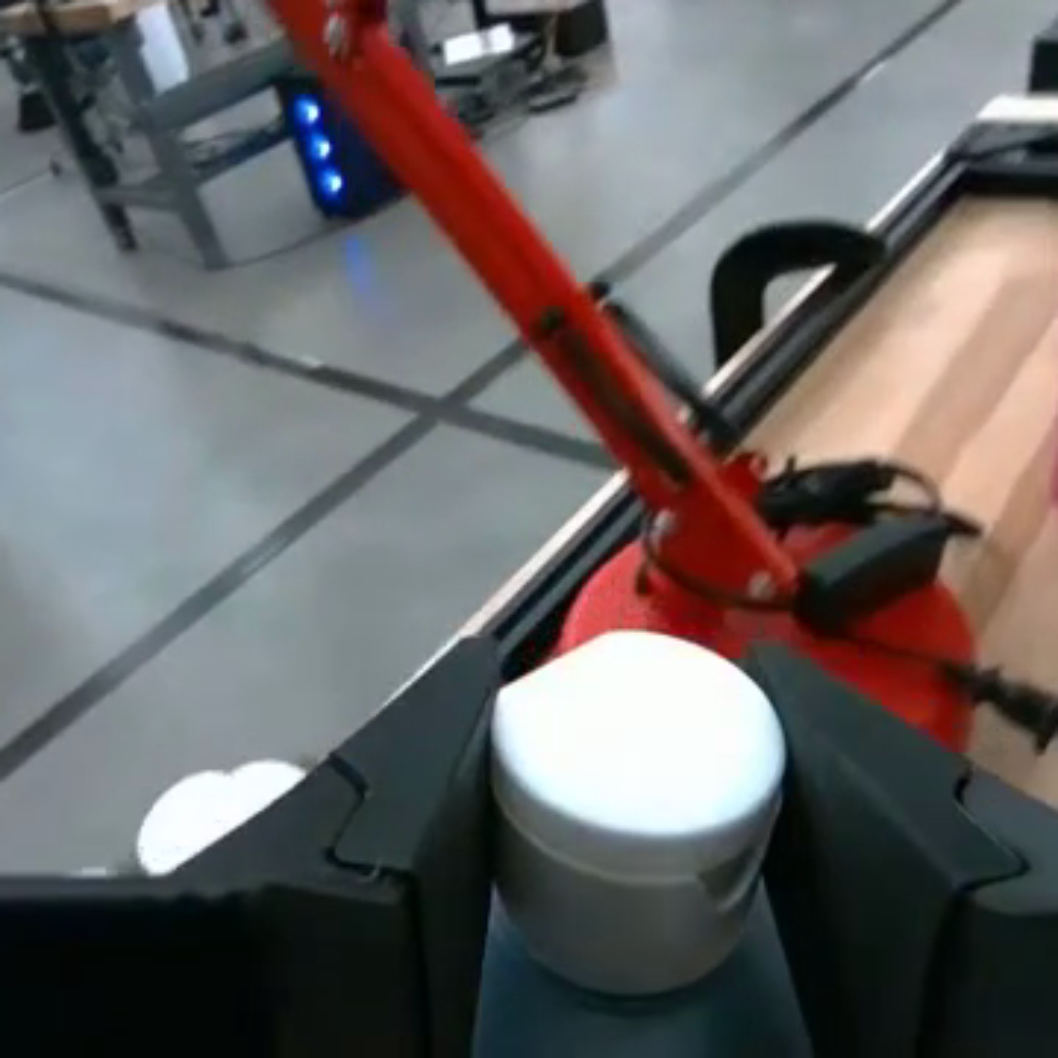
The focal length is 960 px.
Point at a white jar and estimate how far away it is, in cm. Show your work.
Pixel: (636, 736)
Endpoints: (637, 633), (637, 994)
Apparent size = 994 - 633 = 361 px
Physical size ≈ 3.3 cm
Distance from the camera = focal length * physical size / apparent size = 960 * 3.3 / 361 = 8.8 cm
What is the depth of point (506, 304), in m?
0.30
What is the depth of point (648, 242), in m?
2.64
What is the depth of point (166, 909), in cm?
3.5
